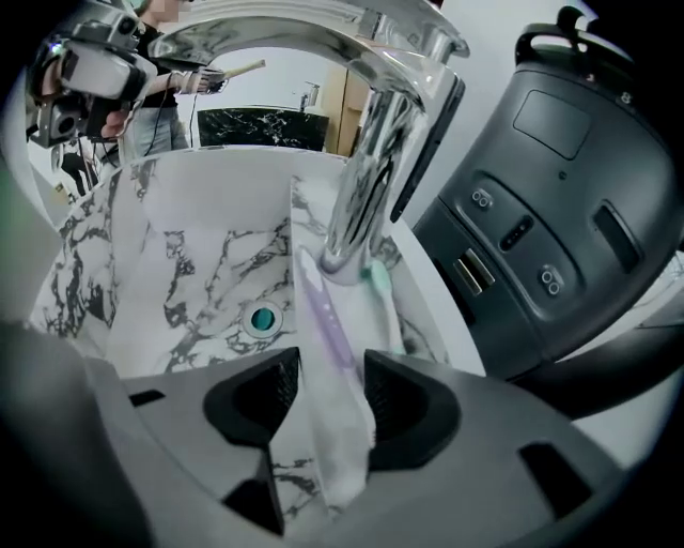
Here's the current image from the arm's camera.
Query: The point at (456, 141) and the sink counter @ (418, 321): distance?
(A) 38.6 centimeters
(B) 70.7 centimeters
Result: B
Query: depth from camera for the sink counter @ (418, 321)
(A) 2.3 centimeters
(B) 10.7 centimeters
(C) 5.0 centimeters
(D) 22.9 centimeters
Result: B
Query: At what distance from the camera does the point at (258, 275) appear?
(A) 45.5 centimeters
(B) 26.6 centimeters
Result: B
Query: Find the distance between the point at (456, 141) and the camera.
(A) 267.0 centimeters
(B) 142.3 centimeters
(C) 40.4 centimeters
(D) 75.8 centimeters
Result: C
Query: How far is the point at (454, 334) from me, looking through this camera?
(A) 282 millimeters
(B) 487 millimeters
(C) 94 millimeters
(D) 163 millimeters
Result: C
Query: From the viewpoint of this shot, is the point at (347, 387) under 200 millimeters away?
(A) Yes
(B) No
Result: A
